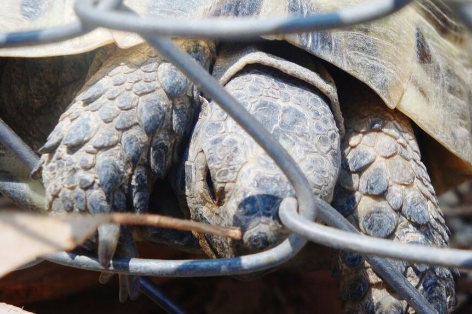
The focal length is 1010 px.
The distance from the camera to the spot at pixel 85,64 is 23 centimeters.
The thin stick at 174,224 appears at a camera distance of 17 centimeters.
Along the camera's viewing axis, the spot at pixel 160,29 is 15 centimeters out.
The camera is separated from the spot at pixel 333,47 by 21 centimeters.
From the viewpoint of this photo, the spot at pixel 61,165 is 20 centimeters away.
